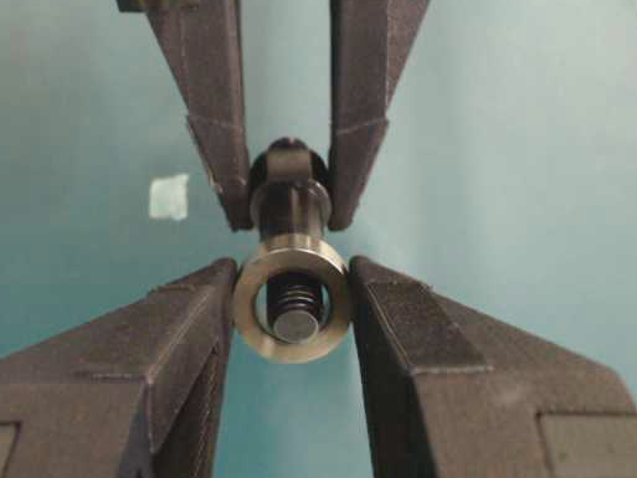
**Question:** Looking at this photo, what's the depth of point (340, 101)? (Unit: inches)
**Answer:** 5.0

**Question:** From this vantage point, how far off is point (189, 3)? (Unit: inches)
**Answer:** 4.5

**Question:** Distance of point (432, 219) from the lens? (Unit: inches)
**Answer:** 10.5

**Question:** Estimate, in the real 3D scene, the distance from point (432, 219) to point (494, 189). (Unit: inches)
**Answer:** 1.1

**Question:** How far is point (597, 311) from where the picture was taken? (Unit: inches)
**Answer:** 10.1

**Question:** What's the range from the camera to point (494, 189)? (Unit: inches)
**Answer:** 10.8

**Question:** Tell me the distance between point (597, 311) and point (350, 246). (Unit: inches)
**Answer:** 3.3

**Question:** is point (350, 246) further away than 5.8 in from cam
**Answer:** yes

